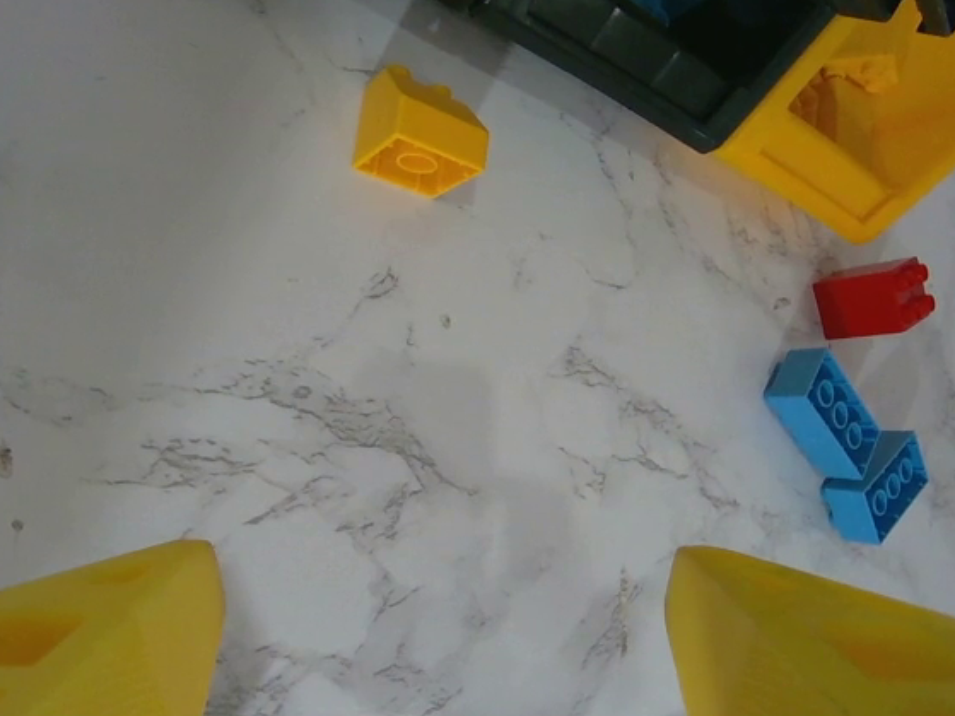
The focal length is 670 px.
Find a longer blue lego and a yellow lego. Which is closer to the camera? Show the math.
Longer blue lego: pixel (810, 393), depth ≈ 31.2 cm
Yellow lego: pixel (424, 142), depth ≈ 19.4 cm
Depths: 19.4 < 31.2
Answer: yellow lego
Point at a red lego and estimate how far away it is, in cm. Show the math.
Pixel: (872, 299)
Endpoints: (869, 266), (880, 333)
Size in pixels = sqrt((880 - 869)^2 + (333 - 266)^2) = 68 px
Actual size ≈ 3.4 cm
Depth = focal length * actual size / size in pixels = 670 * 3.4 / 68 = 33.5 cm
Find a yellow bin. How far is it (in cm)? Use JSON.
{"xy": [878, 108], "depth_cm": 32.4}
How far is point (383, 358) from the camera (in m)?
0.218
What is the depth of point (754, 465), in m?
0.318
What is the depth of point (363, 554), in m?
0.211
